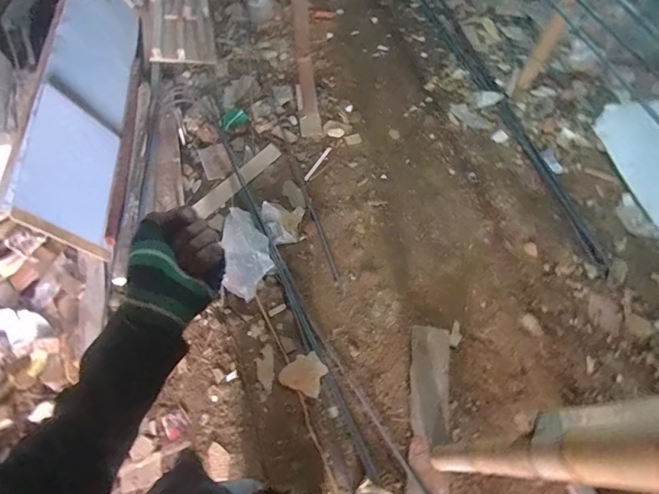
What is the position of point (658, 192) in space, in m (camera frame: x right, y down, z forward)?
(1.491, -0.248, 1.852)

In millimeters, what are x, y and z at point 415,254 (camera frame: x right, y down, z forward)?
(340, 29, 1615)

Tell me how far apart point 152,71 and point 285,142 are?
0.809 metres

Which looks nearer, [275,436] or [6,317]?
[275,436]

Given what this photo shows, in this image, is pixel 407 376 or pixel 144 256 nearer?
pixel 144 256

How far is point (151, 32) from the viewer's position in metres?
2.175

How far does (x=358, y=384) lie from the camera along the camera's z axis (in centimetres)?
136.9

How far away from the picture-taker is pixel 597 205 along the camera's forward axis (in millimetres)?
1796

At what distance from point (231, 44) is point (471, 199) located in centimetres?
161.5

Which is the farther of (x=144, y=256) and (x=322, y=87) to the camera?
(x=322, y=87)

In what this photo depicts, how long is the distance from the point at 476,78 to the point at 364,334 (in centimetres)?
155.1

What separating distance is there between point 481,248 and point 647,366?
2.279 feet

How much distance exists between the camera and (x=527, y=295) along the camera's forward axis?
155.2 centimetres

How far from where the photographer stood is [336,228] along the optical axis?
1.686 metres

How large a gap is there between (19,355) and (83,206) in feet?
1.914

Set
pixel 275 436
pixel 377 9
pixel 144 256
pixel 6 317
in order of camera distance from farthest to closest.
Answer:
pixel 377 9, pixel 6 317, pixel 275 436, pixel 144 256

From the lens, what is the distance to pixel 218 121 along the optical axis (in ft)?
6.752

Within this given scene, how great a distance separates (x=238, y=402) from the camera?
4.470 feet

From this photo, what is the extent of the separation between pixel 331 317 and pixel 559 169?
1294 millimetres

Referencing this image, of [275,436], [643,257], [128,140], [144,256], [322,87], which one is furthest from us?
[322,87]

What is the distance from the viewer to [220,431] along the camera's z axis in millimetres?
1313

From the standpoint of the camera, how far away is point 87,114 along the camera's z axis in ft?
5.716

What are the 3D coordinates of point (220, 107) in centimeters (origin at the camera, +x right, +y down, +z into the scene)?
(-55.3, -71.2, 208.3)
